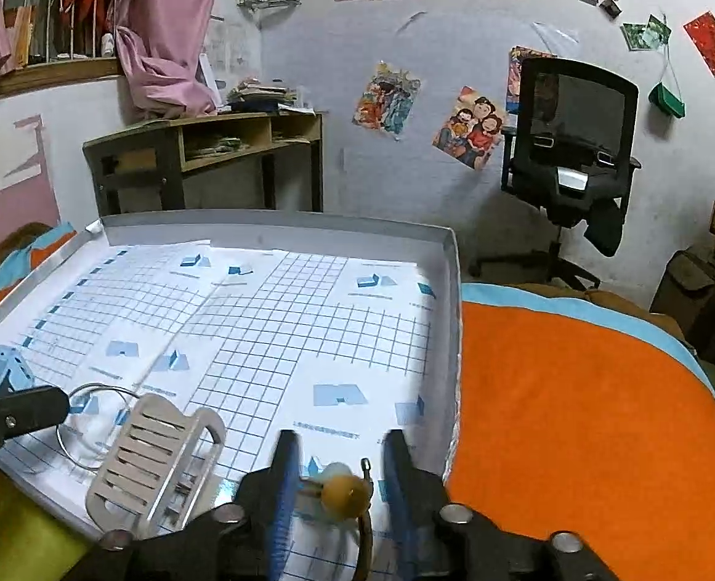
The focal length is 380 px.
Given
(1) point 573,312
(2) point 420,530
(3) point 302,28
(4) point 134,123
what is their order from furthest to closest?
(3) point 302,28
(4) point 134,123
(1) point 573,312
(2) point 420,530

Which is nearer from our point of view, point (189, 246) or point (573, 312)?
point (573, 312)

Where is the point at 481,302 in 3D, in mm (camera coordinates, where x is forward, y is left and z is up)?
(278, -95, -8)

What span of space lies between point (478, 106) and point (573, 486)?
187.0cm

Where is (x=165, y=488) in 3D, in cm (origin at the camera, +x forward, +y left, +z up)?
(9.4, 5.9, -6.0)

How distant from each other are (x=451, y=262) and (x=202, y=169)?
0.996m

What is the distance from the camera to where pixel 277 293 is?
0.252 m

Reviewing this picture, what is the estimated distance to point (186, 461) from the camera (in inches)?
4.16

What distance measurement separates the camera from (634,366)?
0.208 meters

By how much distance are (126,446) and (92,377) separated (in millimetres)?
119

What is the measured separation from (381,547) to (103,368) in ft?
0.626

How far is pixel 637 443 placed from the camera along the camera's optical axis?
15.9 centimetres

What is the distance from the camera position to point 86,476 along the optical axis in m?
0.135

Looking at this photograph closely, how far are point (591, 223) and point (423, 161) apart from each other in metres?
0.919

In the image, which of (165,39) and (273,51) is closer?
(165,39)

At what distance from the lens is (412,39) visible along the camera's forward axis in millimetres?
1575

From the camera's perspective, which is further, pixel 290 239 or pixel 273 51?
pixel 273 51

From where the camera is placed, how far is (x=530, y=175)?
1.280 metres

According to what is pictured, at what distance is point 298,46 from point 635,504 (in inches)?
85.75

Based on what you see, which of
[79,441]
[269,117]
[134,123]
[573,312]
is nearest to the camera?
[79,441]

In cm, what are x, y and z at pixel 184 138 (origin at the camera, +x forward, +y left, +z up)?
(94.2, 48.0, 45.1)

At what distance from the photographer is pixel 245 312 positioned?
0.236 metres

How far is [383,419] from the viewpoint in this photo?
0.556ft
